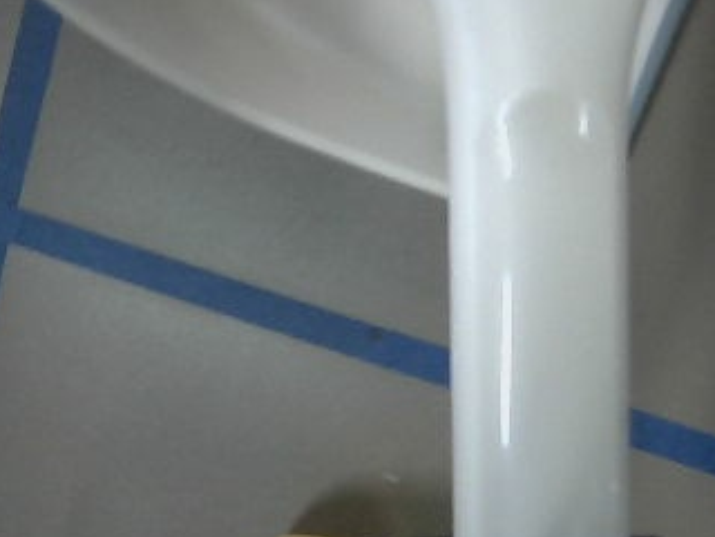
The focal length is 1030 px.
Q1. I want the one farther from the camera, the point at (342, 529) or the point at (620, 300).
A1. point at (342, 529)

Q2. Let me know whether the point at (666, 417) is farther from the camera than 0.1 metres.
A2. yep

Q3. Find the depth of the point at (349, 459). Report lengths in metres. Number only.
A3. 0.270

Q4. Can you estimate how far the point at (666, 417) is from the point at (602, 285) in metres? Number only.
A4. 0.134

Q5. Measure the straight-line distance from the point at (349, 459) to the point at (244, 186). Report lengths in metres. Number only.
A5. 0.075

